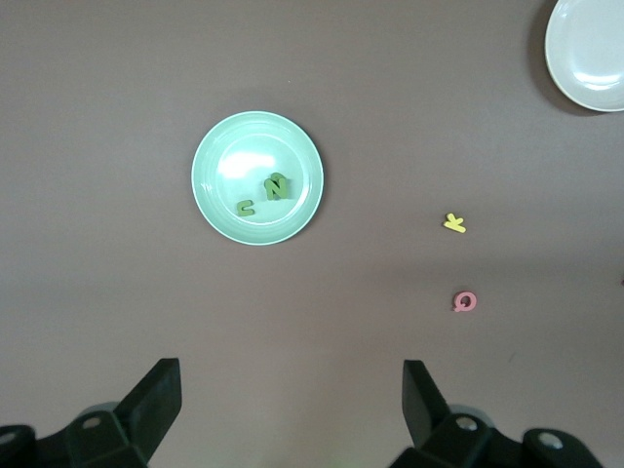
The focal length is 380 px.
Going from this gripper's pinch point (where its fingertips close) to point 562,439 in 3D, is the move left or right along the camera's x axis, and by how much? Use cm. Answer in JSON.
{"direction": "right", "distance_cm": 7.2}

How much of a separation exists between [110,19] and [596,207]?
79.0 cm

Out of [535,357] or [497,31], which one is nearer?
[497,31]

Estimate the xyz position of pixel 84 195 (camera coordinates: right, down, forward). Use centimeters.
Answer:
(-37.1, -6.9, 60.4)

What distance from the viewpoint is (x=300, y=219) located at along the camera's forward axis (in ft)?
1.909

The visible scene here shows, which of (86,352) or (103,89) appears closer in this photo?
(103,89)

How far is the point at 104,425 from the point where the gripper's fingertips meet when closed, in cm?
7.8

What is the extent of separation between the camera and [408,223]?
0.593 meters

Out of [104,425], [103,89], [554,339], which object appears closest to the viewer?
[104,425]

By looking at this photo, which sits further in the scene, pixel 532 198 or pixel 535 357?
pixel 535 357

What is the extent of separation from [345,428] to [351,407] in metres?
0.043

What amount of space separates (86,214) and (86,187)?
0.145 ft

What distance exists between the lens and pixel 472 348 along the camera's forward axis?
623 millimetres

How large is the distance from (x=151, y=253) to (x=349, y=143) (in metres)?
0.364

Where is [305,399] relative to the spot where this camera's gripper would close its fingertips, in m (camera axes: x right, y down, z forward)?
(-0.006, 0.215, 0.485)

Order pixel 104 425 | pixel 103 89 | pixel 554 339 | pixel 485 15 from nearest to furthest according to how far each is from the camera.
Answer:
pixel 104 425 < pixel 485 15 < pixel 103 89 < pixel 554 339

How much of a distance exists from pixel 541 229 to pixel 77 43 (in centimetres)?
76.6

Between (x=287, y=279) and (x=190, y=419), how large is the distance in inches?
12.30

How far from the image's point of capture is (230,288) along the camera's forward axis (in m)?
0.621

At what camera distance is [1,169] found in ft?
1.971

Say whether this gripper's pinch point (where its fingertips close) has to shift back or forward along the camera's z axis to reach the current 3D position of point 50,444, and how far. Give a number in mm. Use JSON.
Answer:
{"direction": "back", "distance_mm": 62}

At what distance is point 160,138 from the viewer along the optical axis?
0.585m

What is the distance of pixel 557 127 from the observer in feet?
1.840

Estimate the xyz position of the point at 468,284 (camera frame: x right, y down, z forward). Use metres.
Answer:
(0.246, 0.074, 0.605)

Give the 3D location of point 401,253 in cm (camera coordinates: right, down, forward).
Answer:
(13.7, 2.4, 60.1)

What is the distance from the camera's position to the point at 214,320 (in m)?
0.631

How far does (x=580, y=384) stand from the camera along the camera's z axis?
62.7cm
